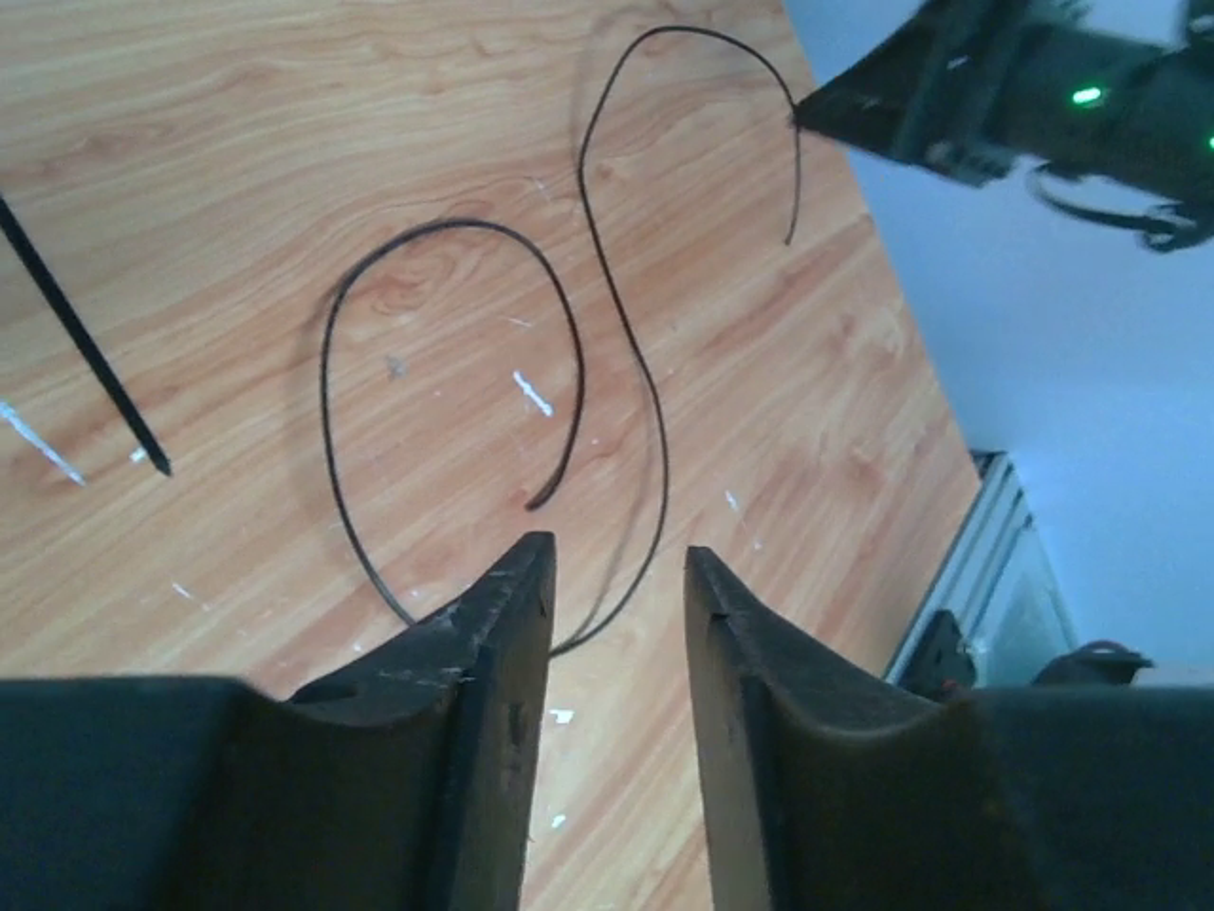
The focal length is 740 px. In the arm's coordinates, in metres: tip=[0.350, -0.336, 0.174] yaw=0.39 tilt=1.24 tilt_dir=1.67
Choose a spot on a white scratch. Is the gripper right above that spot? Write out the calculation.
White scratch: pixel (23, 427)
Spot straight below the gripper: (341, 595)
Error right in the image ≈ -0.101 m
Error up in the image ≈ 0.041 m
Image right, in the arm's axes = (cos(yaw), sin(yaw)) = (cos(0.39), sin(0.39)) = (0.925, 0.380)
Image up, in the arm's axes = (-sin(yaw), cos(yaw)) = (-0.380, 0.925)
Move = error right · image right + error up · image up = -0.101 · (0.925, 0.380) + 0.041 · (-0.380, 0.925) = (-0.109, 0.000) m
New position = tip + move = (0.350, -0.336) + (-0.109, 0.000) = (0.241, -0.336) m
Length of the move = √((-0.109)² + 0.000²) = 0.109 m
Lined up (within 0.02 m)? 0.109 ≥ 0.02, so no
